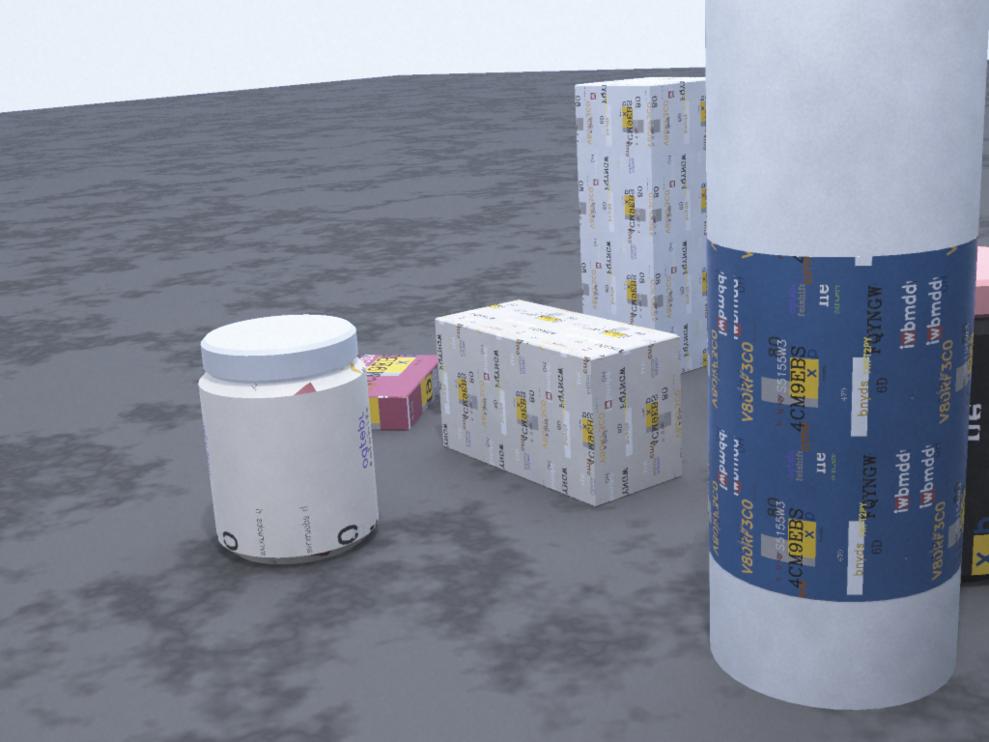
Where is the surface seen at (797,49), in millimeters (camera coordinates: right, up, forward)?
(90, 95, 366)

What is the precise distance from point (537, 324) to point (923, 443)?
28.8cm

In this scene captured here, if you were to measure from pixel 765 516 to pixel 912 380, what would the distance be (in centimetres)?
6.6

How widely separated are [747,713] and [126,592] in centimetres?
27.4

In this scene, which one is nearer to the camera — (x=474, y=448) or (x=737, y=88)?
(x=737, y=88)

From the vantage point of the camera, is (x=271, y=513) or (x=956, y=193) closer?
(x=956, y=193)

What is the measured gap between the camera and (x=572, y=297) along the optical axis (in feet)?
3.500

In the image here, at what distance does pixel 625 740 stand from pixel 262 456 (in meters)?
0.212

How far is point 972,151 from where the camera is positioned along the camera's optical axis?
0.381m

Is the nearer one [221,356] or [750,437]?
[750,437]

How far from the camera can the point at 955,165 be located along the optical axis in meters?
0.376

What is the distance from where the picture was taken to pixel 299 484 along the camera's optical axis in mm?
542

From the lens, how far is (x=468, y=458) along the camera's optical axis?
682 mm

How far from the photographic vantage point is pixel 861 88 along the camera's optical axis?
0.363 m

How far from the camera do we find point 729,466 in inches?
16.59

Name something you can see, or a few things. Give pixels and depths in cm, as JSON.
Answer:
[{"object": "jar", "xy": [288, 438], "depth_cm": 53.6}]

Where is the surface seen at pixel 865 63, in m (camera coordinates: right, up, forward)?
(0.108, 0.090, 0.361)

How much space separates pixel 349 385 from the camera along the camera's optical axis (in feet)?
1.798
